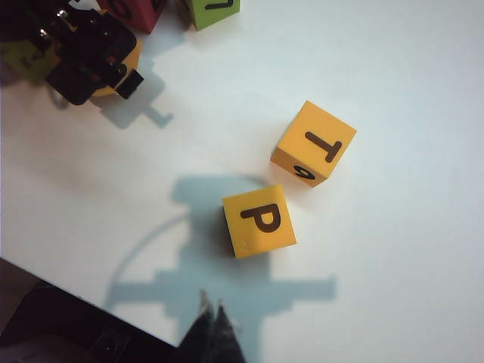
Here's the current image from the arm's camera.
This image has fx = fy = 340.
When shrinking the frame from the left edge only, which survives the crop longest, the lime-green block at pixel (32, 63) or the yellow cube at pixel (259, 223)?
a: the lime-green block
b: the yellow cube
b
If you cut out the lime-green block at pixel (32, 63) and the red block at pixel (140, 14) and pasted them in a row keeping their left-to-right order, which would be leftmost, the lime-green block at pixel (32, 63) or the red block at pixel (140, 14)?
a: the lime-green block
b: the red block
a
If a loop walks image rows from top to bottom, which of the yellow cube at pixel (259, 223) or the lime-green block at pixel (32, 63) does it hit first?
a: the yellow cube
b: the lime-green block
b
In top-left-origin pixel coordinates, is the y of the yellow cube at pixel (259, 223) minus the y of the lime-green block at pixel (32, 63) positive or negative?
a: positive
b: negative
a
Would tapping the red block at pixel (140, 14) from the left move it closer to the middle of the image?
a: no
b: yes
b
